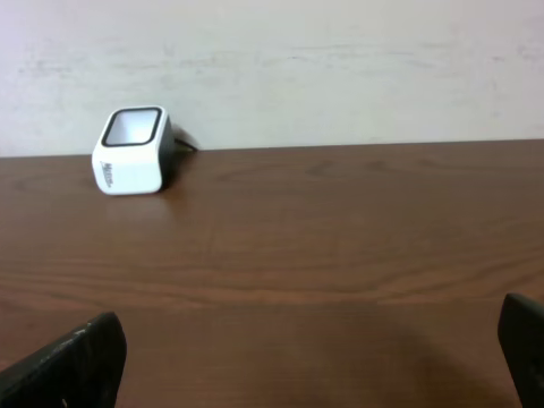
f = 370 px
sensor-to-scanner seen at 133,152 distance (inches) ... 19
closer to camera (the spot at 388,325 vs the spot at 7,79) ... spot at 388,325
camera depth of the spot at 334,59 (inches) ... 21
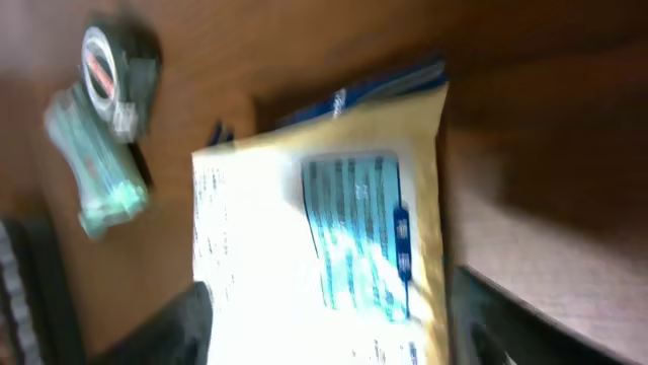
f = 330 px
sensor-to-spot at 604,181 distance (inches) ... 4
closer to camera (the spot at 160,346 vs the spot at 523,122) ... spot at 160,346
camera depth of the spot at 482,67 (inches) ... 4
